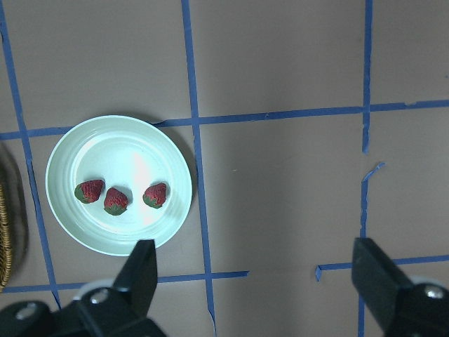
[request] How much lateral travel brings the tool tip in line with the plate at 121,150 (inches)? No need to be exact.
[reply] left: 7
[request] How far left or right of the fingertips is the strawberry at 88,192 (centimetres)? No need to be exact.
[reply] left: 21
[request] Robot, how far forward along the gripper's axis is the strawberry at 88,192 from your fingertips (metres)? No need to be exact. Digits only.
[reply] 0.27
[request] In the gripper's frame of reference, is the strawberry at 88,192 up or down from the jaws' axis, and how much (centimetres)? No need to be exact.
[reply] down: 5
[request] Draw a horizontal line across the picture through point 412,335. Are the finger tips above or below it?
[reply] Above
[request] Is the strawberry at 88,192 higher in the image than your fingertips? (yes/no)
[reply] Yes
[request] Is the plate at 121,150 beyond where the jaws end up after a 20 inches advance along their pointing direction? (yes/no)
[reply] No
